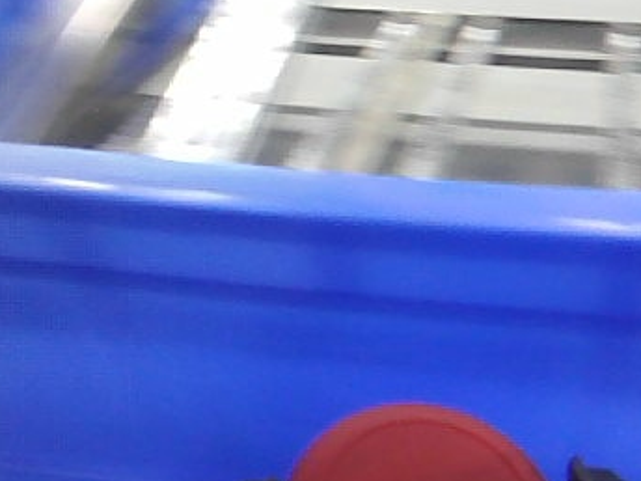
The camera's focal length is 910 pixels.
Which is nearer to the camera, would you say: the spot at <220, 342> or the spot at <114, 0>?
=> spot at <220, 342>
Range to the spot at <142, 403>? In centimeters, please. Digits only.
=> 29
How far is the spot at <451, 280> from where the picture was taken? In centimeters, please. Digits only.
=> 21
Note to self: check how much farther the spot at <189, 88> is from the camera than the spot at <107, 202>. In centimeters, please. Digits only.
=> 27
